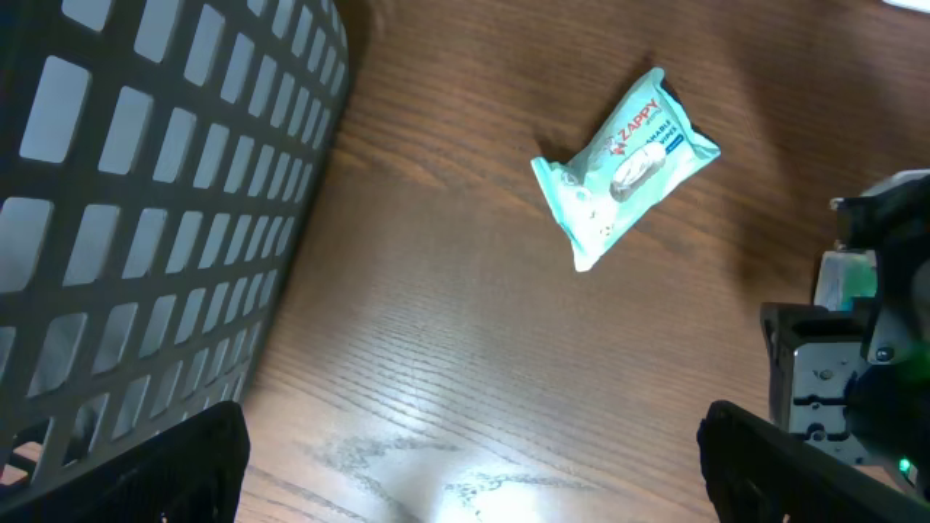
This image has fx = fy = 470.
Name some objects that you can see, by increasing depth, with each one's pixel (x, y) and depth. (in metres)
- gray plastic basket: [162, 160]; 0.163 m
- mint green candy wrapper: [648, 146]; 0.297 m

